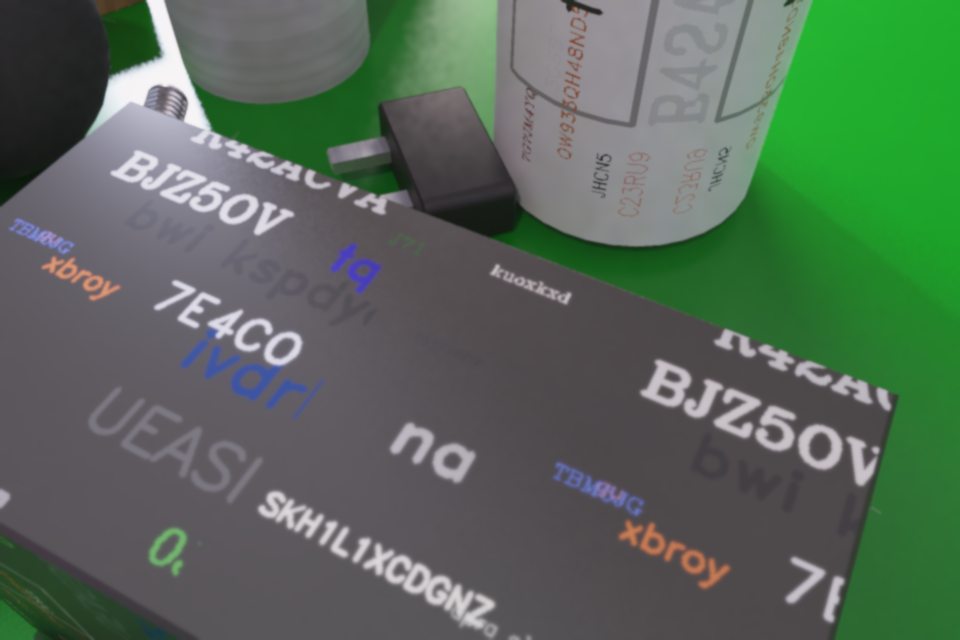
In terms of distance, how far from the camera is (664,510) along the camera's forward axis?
0.313 feet

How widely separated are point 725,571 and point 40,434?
7.7cm

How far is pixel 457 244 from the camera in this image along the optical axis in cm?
11.9

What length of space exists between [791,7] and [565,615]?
0.14m

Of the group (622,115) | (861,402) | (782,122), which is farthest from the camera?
(782,122)

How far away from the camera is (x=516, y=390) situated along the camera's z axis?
0.344 ft

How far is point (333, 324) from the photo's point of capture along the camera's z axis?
111 mm

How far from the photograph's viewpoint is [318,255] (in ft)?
0.39

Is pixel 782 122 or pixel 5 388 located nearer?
pixel 5 388

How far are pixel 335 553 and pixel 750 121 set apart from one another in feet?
0.49

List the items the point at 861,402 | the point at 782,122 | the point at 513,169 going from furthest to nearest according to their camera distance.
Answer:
the point at 782,122 > the point at 513,169 > the point at 861,402

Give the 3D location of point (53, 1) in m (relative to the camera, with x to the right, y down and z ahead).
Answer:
(-0.102, -0.076, 0.209)

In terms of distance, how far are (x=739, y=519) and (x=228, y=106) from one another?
216mm

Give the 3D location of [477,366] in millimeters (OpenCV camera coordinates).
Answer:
(0, 6, 107)

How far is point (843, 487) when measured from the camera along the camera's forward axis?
0.10 m

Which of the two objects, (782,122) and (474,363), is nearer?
(474,363)

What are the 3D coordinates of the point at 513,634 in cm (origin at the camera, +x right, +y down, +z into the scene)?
(0.3, 3.1, 8.7)

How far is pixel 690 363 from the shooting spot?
10.7 centimetres

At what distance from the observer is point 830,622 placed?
88mm

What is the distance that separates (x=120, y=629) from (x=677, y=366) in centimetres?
7.4

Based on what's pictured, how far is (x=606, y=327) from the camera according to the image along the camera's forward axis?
0.11 metres

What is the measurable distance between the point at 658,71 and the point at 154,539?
135 millimetres
